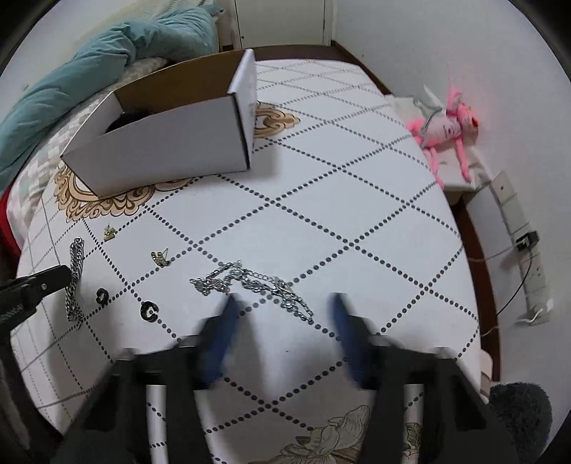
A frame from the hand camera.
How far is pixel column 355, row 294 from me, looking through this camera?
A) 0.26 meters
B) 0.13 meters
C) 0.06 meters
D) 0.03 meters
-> B
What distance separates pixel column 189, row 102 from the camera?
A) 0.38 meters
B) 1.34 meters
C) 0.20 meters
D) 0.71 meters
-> C
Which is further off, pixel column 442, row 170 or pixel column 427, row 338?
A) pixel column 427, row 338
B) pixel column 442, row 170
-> B
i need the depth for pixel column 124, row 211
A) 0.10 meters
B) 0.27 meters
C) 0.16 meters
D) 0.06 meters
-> C
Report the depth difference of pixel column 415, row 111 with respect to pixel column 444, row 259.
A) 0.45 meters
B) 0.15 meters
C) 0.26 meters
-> A
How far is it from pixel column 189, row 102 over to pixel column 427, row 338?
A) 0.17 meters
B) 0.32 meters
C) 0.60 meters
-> B
